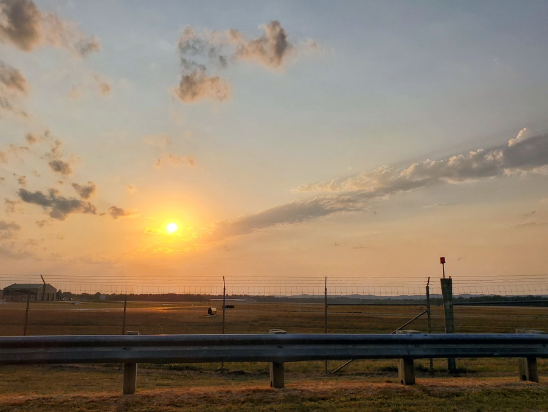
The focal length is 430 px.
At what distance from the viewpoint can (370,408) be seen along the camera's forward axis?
5.75 metres

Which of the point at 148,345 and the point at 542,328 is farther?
the point at 542,328

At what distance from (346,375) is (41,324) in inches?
1083

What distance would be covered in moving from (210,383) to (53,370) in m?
4.89

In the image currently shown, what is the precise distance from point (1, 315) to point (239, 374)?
3675cm

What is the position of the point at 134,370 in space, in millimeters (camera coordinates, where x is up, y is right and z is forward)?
(-2508, -2122, 6423)

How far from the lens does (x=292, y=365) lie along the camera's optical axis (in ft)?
44.3

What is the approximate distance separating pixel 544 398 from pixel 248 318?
38.2 meters

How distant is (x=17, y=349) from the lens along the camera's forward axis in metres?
5.82

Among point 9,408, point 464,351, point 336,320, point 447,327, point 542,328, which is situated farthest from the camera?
point 336,320

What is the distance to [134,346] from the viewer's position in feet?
20.1

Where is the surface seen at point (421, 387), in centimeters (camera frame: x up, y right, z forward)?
(-292, 235, 690)

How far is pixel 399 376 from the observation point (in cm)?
736

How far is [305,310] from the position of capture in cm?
6821

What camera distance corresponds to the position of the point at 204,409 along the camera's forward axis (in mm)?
5607

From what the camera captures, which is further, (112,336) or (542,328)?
(542,328)

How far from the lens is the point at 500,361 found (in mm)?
14908

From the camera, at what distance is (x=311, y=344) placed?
6.59 metres

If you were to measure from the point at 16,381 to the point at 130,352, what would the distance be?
5.37 meters

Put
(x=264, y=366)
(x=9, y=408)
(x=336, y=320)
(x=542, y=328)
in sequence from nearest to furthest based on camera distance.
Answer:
(x=9, y=408) < (x=264, y=366) < (x=542, y=328) < (x=336, y=320)

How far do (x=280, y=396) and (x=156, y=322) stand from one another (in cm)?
3108

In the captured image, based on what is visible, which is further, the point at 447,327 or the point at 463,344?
the point at 447,327

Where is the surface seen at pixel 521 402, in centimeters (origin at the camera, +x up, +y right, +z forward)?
(-279, 350, 616)
